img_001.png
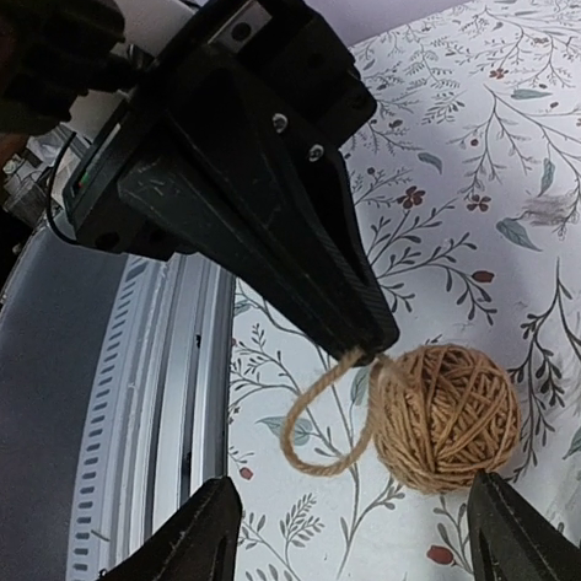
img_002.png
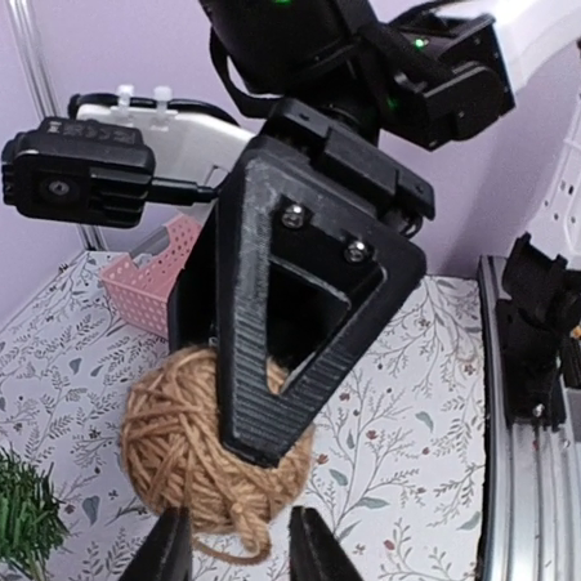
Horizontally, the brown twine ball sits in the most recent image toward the left.
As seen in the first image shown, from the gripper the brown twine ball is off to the right.
